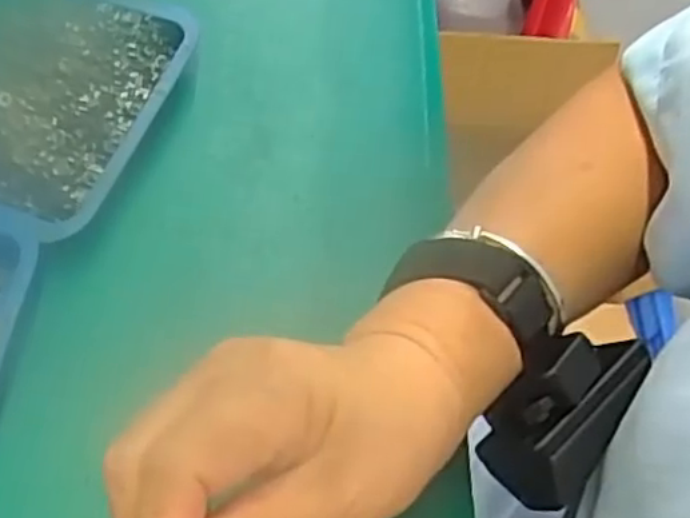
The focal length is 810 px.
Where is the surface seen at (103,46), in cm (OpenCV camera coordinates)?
(-11.9, -10.5, 38.3)

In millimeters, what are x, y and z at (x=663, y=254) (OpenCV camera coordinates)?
(114, -2, 327)

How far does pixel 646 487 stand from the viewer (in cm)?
28.0

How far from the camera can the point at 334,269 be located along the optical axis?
1.248 ft

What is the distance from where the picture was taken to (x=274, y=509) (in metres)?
0.22

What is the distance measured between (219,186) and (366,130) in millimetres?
91

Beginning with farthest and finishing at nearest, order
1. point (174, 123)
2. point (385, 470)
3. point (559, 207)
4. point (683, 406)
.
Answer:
point (174, 123) → point (559, 207) → point (683, 406) → point (385, 470)

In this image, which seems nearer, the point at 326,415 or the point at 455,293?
the point at 326,415

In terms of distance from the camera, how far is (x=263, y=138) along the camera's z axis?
411 millimetres

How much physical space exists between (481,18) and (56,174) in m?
1.45

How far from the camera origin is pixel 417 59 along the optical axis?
474mm

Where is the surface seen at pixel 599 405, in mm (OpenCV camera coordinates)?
(86, 51, 305)

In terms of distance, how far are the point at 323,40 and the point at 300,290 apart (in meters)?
0.17

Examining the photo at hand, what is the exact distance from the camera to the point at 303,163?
40.8 centimetres

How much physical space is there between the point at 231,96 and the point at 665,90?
0.20m

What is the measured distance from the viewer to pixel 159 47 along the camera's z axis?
40.0 centimetres

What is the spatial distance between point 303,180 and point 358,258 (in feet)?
0.16

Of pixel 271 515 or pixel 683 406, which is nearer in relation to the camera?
pixel 271 515

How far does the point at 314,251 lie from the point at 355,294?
28mm

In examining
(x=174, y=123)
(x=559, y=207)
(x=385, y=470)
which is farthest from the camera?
(x=174, y=123)

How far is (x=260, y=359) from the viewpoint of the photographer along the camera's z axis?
0.723 feet

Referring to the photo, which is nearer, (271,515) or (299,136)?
(271,515)

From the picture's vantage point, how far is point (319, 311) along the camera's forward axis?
37.0cm
